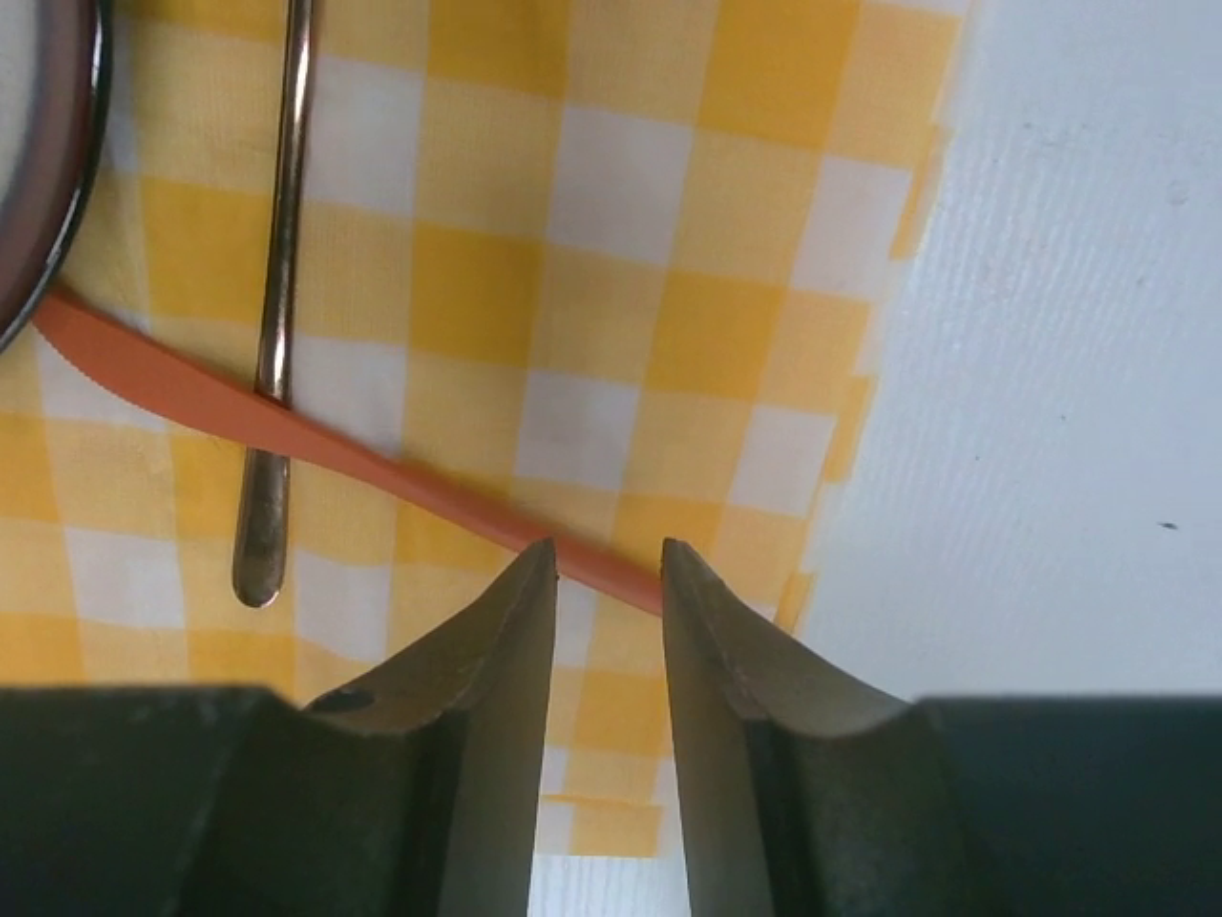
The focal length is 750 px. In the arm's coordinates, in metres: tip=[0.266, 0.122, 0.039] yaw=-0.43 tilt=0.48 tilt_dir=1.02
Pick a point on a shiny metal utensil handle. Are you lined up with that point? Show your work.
Shiny metal utensil handle: at (260, 545)
Where the gripper would land: (601, 505)
Offset right in the image ≈ -0.076 m
Offset up in the image ≈ -0.006 m
Image right, in the arm's axes = (cos(yaw), sin(yaw)) = (cos(-0.43), sin(-0.43)) = (0.909, -0.417)
Image up, in the arm's axes = (-sin(yaw), cos(yaw)) = (0.417, 0.909)
Move = offset right · image right + offset up · image up = -0.076 · (0.909, -0.417) + (-0.006) · (0.417, 0.909) = (-0.072, 0.026) m
Target = tip + move = (0.266, 0.122) + (-0.072, 0.026) = (0.194, 0.148) m
Length of the move = √((-0.072)² + 0.026²) = 0.077 m
Lined up (within 0.02 m)? 0.077 ≥ 0.02, so no
